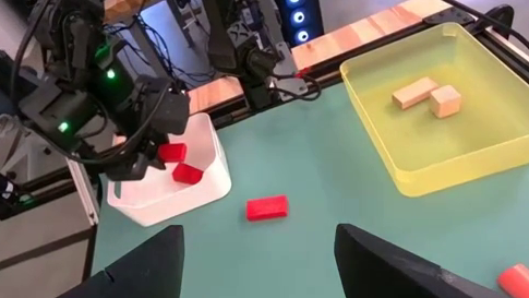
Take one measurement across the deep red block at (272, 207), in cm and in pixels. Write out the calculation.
Actual size ≈ 6.1 cm
Edge pixels: (247, 211), (287, 205)
Apparent size = √((287 − 247)² + (211 − 205)²) = 40 px
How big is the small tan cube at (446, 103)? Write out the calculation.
Actual size ≈ 4.3 cm
Edge pixels: (440, 87), (451, 115)
Apparent size = √((451 − 440)² + (115 − 87)²) = 30 px
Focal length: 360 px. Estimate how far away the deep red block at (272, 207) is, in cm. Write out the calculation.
Depth = focal length × actual size / apparent size = 360 × 6.1 / 40 = 54.9 cm
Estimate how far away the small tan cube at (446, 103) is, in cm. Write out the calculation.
Depth = focal length × actual size / apparent size = 360 × 4.3 / 30 = 51.6 cm
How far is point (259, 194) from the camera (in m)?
0.569
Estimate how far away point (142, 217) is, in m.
0.594
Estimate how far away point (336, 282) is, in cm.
44.1
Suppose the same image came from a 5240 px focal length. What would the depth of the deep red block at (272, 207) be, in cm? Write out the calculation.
Depth = focal length × actual size / apparent size = 5240 × 6.1 / 40 = 799.1 cm
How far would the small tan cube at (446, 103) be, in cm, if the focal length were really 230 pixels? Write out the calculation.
Depth = focal length × actual size / apparent size = 230 × 4.3 / 30 = 33.0 cm
